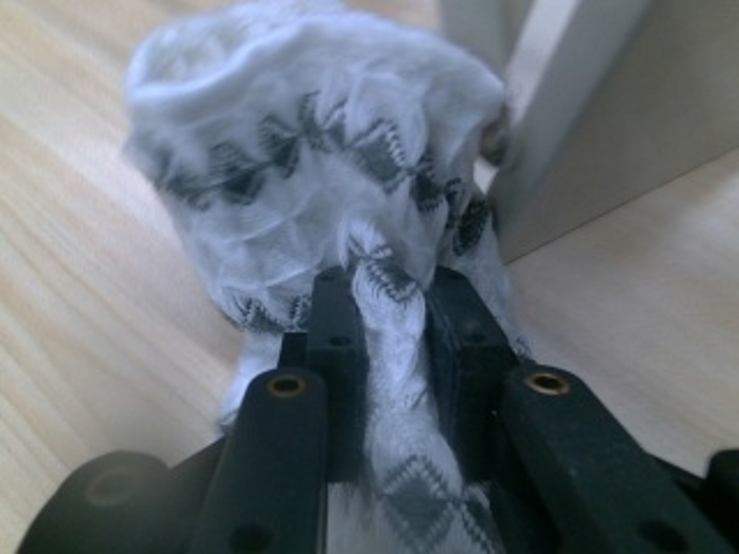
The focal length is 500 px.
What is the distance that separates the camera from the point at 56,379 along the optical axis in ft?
0.391

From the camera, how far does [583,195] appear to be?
11.9 centimetres

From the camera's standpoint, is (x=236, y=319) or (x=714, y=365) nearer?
(x=236, y=319)

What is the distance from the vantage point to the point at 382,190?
0.091m

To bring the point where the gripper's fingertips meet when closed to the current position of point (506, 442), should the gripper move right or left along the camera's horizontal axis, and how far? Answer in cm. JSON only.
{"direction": "right", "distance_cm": 1.7}

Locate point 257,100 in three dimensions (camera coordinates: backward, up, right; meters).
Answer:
(-0.090, 0.032, -0.021)

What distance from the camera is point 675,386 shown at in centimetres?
12.8

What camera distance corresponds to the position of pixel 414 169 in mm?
89

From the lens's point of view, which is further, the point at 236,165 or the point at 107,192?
the point at 107,192

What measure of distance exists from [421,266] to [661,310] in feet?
0.265

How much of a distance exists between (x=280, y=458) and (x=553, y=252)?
0.108m

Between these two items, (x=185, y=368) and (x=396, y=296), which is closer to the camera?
(x=396, y=296)

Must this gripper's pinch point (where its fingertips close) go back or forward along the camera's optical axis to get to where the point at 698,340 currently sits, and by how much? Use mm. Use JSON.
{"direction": "forward", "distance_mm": 21}

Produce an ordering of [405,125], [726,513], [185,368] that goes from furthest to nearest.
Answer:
[185,368], [405,125], [726,513]

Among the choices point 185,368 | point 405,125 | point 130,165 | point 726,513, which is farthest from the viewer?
point 130,165

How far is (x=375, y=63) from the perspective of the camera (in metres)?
0.089

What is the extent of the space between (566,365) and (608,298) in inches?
0.91

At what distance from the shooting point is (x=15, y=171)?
14.3 centimetres

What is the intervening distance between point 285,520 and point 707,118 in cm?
12.9

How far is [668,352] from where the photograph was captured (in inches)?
5.19

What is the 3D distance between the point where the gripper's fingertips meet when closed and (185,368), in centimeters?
5.2

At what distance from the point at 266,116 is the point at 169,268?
6.2 centimetres

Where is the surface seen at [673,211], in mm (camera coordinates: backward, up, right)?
(-150, 19, 88)

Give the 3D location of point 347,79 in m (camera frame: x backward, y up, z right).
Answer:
(-0.090, 0.036, -0.004)

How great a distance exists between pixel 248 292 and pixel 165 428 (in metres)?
0.045

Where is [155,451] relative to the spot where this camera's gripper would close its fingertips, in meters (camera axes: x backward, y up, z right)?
(-0.001, -0.034, -0.052)

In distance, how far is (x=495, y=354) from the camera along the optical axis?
0.076 meters
